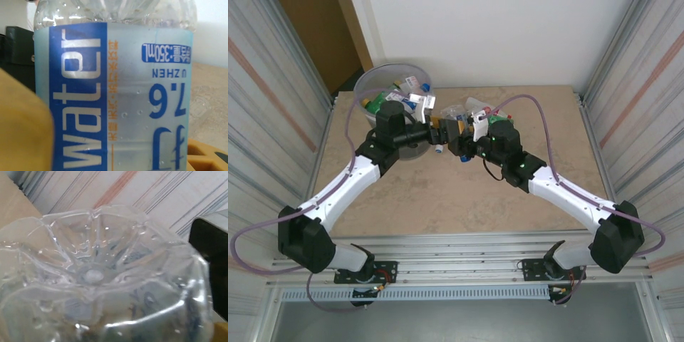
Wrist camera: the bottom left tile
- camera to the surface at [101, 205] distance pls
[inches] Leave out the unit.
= 29.0
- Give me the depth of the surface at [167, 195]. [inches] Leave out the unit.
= 26.3
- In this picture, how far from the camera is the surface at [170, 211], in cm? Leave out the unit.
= 67.8
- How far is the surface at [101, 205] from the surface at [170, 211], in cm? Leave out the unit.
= 21.1
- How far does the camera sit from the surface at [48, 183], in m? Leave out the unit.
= 0.773
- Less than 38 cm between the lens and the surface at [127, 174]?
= no
